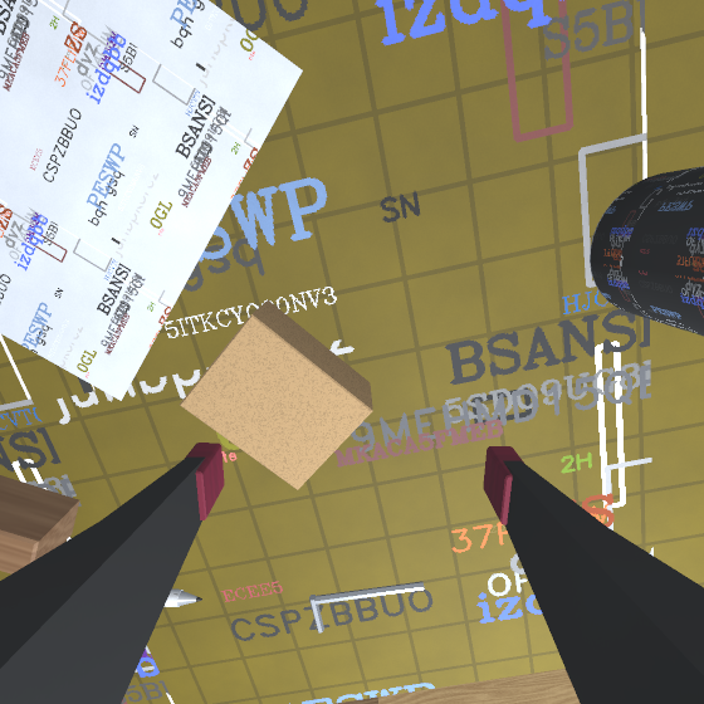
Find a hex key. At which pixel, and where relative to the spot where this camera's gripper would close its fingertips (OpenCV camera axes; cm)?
(357, 595), offset (0.3, 12.4, 12.7)

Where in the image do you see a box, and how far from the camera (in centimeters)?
(280, 396), 21.1 centimeters

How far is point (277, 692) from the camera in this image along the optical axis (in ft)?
1.07

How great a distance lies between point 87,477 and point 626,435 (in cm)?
34.3

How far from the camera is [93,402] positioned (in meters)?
0.26

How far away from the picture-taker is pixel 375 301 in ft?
0.79

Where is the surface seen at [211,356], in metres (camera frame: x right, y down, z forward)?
(-0.083, 0.003, 0.249)

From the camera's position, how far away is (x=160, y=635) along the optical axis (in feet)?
1.02

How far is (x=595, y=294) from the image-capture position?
0.24 meters

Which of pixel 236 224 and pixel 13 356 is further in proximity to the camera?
pixel 13 356

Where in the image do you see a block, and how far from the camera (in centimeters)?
[32,522], 24.9 centimeters

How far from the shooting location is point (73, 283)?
237mm

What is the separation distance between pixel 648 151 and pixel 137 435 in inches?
12.92

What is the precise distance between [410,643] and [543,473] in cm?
16.4

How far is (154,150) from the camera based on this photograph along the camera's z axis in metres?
0.22

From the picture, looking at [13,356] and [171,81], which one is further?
[13,356]

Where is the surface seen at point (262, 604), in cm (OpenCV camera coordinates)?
(-6.4, 18.0, 30.2)

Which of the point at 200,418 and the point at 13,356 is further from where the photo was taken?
the point at 13,356

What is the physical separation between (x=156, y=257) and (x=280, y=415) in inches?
4.41

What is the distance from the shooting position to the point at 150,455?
26.8 cm
